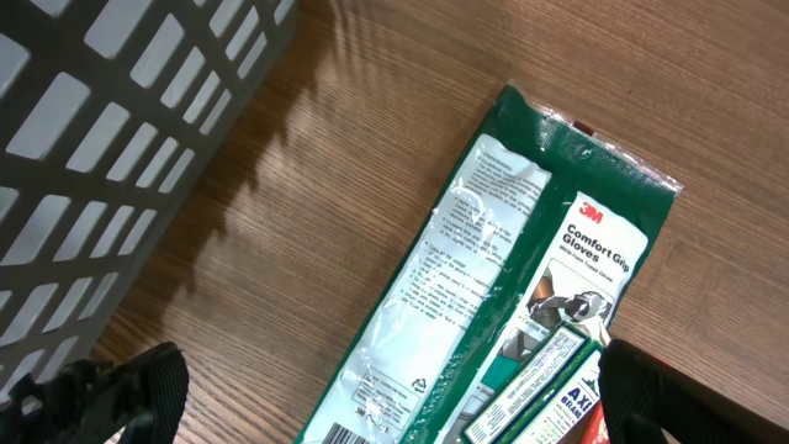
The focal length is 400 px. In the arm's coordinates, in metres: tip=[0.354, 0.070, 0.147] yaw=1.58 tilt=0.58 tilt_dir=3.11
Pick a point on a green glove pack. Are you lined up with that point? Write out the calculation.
Green glove pack: at (518, 296)
Where the gripper would land: (386, 310)
Error right in the image: about 0.077 m
Error up in the image: about 0.009 m
Image right, in the arm's axes = (cos(yaw), sin(yaw)) = (cos(1.58), sin(1.58)) = (-0.009, 1.000)
Image up, in the arm's axes = (-sin(yaw), cos(yaw)) = (-1.000, -0.009)
Move = error right * image right + error up * image up = 0.077 * (-0.009, 1.000) + 0.009 * (-1.000, -0.009) = (-0.010, 0.077) m
Goal = tip + move = (0.354, 0.070) + (-0.010, 0.077) = (0.344, 0.147) m
Length of the move = sqrt((-0.010)^2 + 0.077^2) = 0.078 m
Lined up (within 0.02 m)? 0.078 >= 0.02, so no
